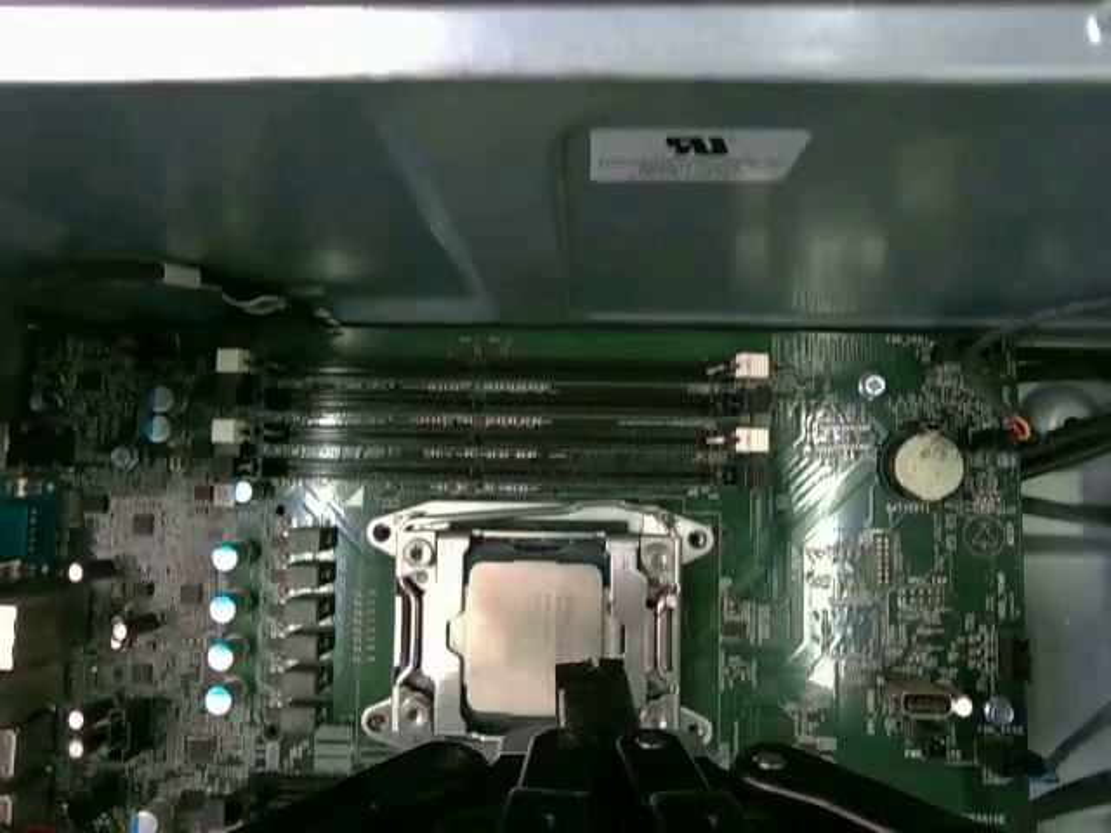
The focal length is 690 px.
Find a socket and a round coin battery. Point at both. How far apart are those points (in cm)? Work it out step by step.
Socket: pixel (533, 629), depth ≈ 19.6 cm
Round coin battery: pixel (920, 462), depth ≈ 19.8 cm
Offset across the image ≈ 12.1 cm
Depth offset = 19.8 - 19.6 = 0.2 cm
Straight-line distance = sqrt(offset across the image^2 + depth offset^2) = sqrt(12.1^2 + 0.2^2) = 12.1 cm
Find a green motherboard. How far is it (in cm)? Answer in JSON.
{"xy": [834, 521], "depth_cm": 20.3}
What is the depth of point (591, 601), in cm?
19.6
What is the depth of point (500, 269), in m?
0.160
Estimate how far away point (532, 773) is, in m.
0.098
